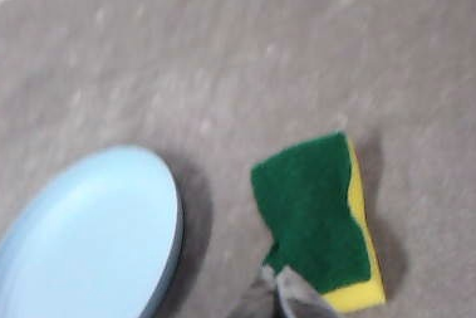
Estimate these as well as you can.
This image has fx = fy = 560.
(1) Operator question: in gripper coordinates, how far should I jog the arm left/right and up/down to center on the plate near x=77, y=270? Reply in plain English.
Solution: Move 15.3cm to the left and 15.3cm down.
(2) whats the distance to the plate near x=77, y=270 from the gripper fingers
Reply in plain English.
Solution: The fingertips are 34.3cm from the plate near x=77, y=270.
